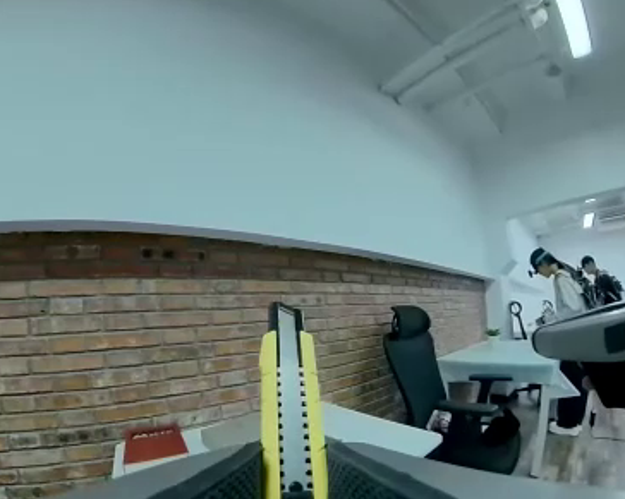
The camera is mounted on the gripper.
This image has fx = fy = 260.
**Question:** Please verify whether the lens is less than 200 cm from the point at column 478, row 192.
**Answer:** no

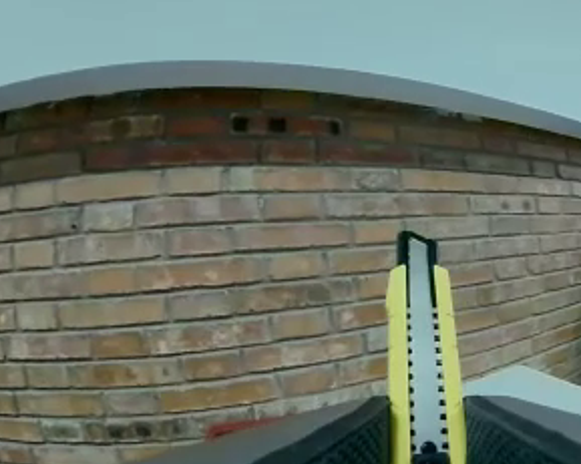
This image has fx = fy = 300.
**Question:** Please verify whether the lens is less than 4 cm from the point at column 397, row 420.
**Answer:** no

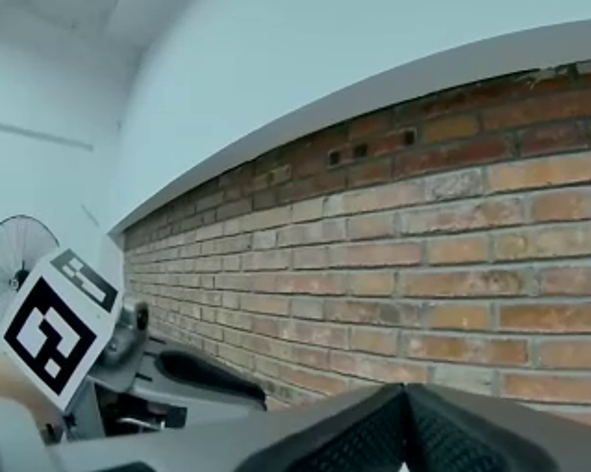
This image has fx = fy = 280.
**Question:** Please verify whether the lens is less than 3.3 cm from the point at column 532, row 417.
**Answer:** no

